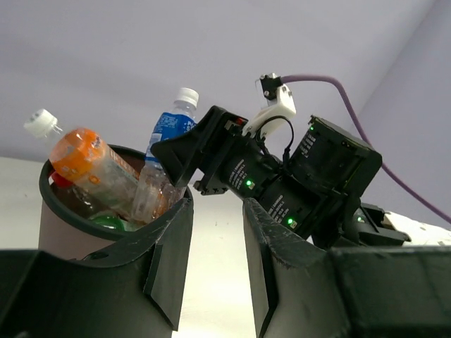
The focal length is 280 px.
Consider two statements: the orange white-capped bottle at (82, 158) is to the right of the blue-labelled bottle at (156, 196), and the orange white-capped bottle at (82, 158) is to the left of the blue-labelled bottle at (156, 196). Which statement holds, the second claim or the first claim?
The second claim.
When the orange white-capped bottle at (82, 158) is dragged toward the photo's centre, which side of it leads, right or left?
Right.
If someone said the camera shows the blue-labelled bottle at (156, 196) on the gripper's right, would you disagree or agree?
Disagree.
